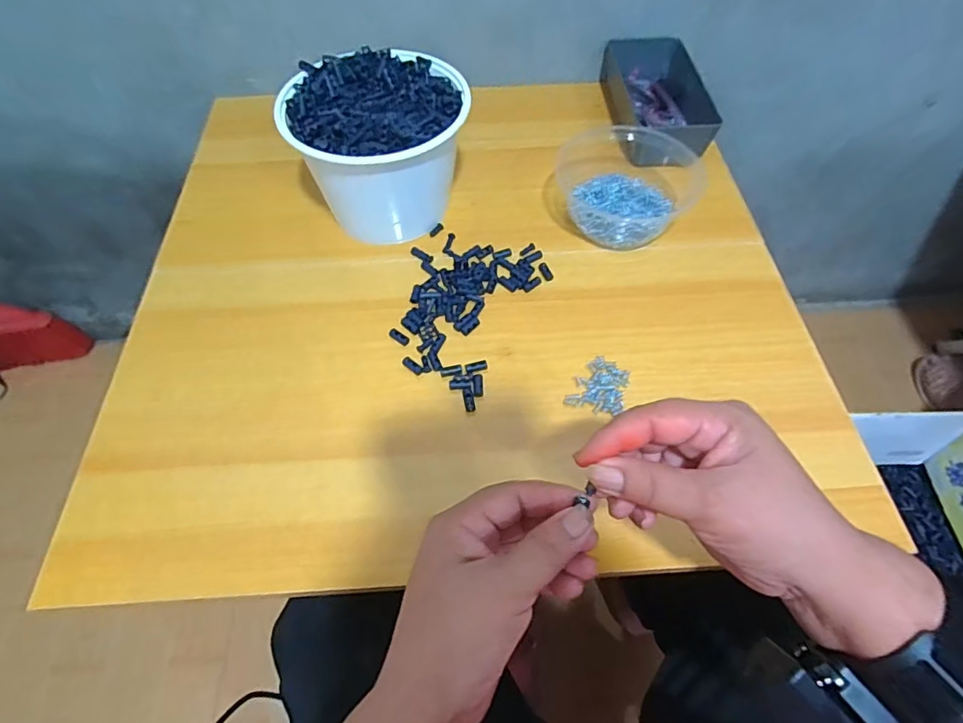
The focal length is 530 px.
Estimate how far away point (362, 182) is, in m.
0.452
